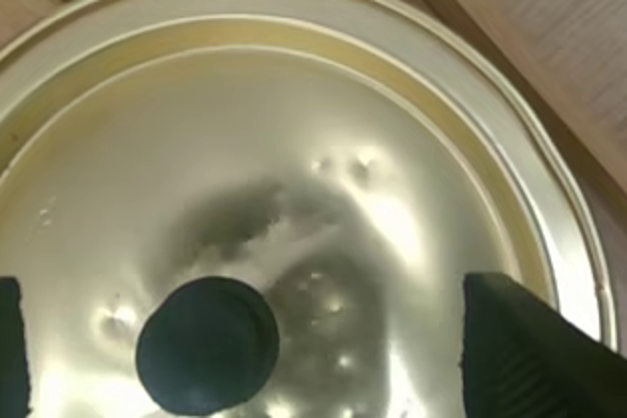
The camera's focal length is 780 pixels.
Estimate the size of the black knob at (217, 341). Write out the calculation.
Actual size ~ 3.0 cm
Endpoints: (138, 370), (274, 322)
Size in pixels = sqrt((274 - 138)**2 + (370 - 322)**2) = 144 px
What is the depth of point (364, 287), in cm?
17.3
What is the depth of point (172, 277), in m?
0.174
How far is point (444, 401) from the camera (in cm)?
17.0
